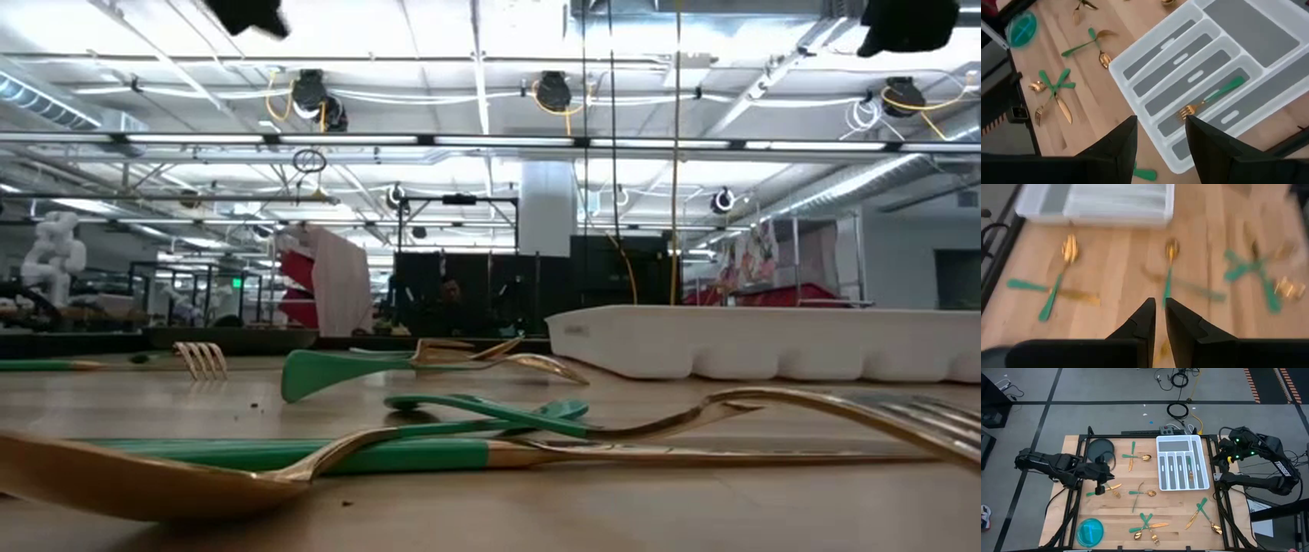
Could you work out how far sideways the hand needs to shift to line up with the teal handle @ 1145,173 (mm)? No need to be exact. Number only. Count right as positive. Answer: -13
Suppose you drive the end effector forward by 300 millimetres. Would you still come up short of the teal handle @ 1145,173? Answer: no
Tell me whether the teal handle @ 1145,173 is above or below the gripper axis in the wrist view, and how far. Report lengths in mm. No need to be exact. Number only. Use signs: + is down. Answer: 254
